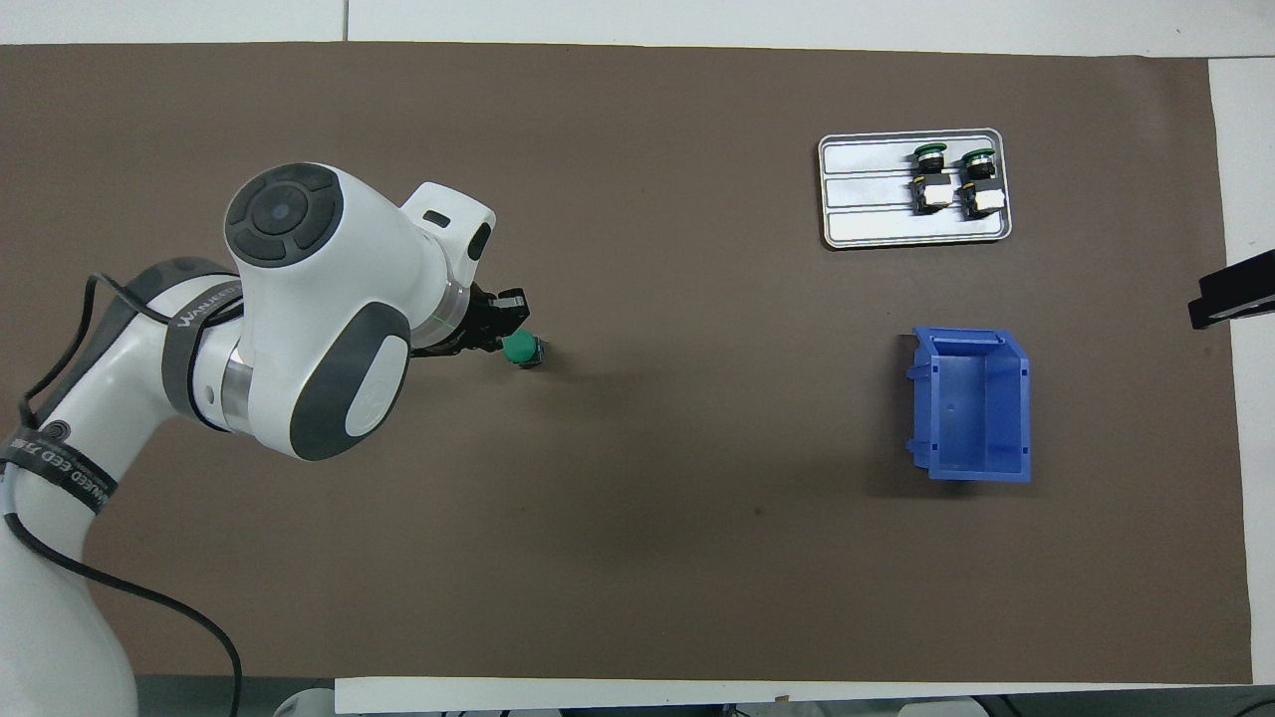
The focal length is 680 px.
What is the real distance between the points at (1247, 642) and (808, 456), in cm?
56.7
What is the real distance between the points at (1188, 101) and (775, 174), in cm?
54.5
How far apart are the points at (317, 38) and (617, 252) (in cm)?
48.1
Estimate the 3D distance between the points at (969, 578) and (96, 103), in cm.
126.0
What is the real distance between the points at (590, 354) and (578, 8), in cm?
45.5
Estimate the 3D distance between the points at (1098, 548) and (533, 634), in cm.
69.9
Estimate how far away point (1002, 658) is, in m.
0.819
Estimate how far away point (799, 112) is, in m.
0.883
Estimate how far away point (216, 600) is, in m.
0.817
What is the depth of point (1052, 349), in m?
0.851
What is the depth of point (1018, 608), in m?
0.830
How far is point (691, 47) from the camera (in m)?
0.886
